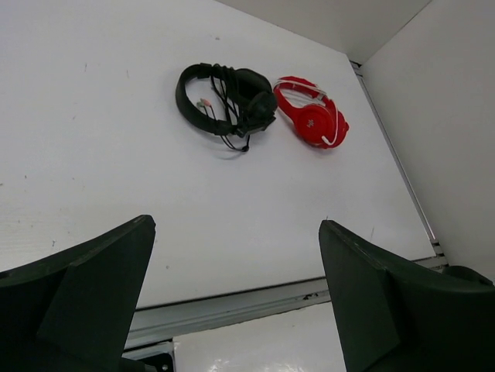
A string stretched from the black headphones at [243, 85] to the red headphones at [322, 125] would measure 186 mm.
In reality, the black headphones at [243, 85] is 179 mm wide.
